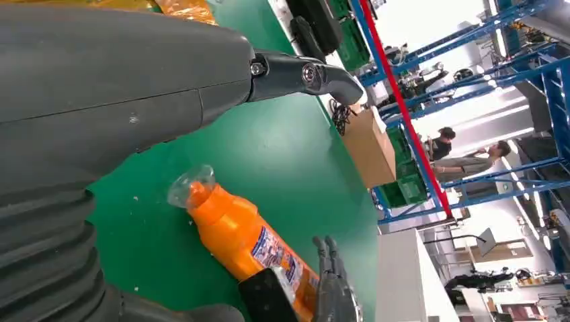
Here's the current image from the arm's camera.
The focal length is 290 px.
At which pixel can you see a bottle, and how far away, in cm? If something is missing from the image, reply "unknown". (x=245, y=238), 35.3 cm
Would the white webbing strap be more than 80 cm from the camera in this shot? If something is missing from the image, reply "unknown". unknown
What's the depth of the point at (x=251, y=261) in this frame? 35.4 cm
